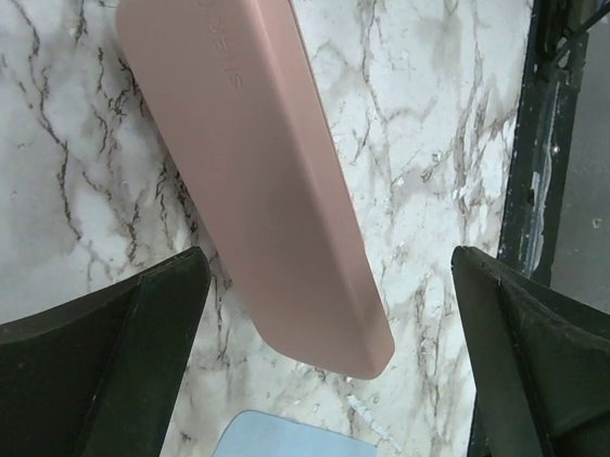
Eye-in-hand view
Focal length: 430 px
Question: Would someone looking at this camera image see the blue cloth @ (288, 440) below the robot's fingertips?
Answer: yes

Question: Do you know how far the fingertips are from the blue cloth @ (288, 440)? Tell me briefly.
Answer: approx 16.2 cm

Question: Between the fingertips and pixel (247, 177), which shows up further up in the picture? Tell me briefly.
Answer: Pixel (247, 177) is further up in the picture.

